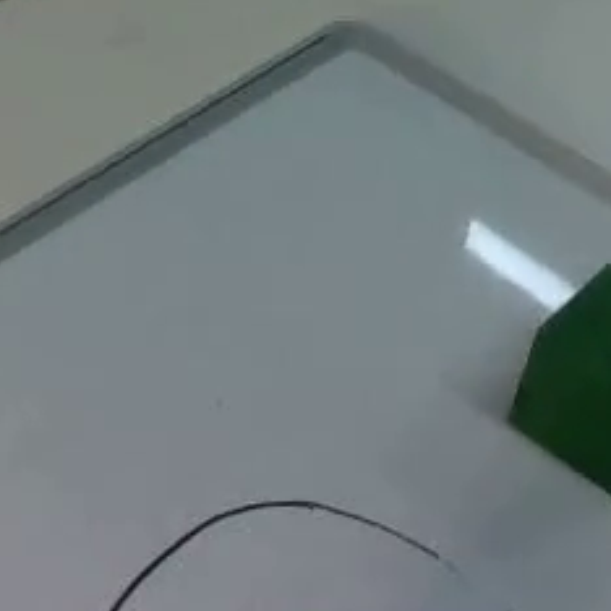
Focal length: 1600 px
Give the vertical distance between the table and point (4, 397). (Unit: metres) 0.000 metres
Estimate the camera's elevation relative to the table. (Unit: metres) 0.456 metres
